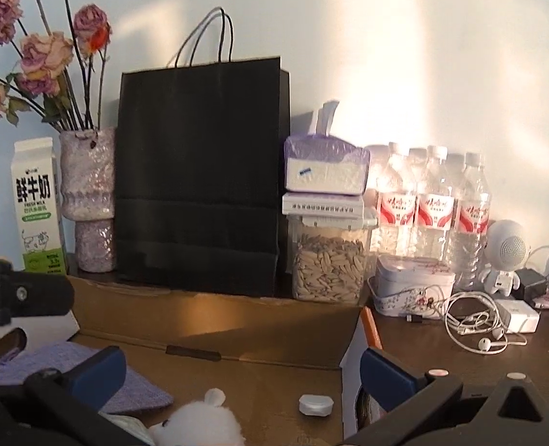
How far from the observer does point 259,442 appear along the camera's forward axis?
231 mm

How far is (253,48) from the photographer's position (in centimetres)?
54.4

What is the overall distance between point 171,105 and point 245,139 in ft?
0.414

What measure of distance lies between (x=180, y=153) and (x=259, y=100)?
0.136 m

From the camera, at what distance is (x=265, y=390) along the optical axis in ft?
0.962

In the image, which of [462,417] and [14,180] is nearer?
[462,417]

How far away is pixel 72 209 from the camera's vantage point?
51.5cm

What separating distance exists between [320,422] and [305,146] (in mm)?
306

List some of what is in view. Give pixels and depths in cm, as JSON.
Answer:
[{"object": "white plush toy", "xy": [202, 423], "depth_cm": 18.7}, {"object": "tin", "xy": [412, 290], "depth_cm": 44.1}, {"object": "seed jar", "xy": [328, 266], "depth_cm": 47.1}, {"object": "charger", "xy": [520, 314], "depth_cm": 39.6}, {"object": "tissue pack", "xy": [325, 167], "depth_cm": 43.4}, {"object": "milk carton", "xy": [37, 205], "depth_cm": 48.5}]

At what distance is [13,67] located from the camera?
24.43 inches

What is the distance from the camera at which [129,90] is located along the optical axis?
489mm

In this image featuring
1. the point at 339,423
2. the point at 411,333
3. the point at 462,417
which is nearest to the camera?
the point at 462,417

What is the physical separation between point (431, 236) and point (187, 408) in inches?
17.44

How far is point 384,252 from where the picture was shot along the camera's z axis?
52.3 centimetres

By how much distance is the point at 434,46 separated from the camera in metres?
0.495

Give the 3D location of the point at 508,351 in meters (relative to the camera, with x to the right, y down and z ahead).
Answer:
(0.293, 0.147, 0.355)

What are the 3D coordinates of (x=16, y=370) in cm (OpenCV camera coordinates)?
(-19.3, 10.6, 20.3)

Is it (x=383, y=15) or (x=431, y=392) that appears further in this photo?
(x=383, y=15)
